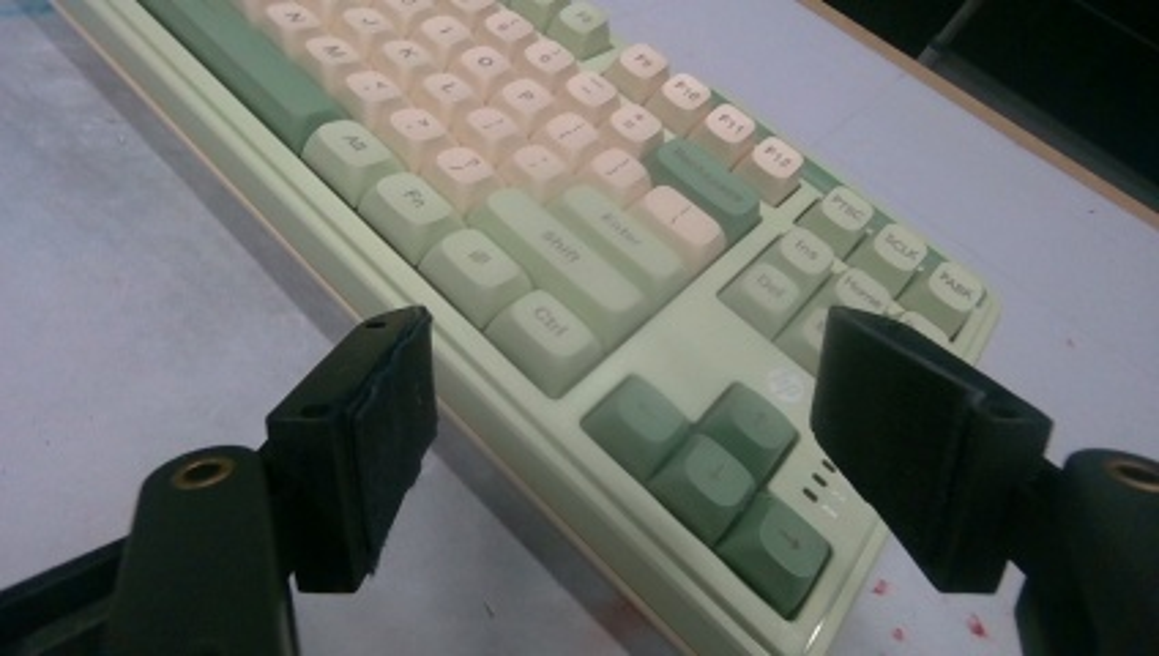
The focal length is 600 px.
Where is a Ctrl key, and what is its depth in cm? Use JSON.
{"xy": [542, 334], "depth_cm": 13.2}
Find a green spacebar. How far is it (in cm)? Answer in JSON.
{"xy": [236, 50], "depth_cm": 16.2}
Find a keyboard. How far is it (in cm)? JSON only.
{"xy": [512, 179], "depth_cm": 16.3}
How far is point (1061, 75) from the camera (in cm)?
126.5
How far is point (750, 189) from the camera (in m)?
0.177
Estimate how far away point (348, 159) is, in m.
0.147
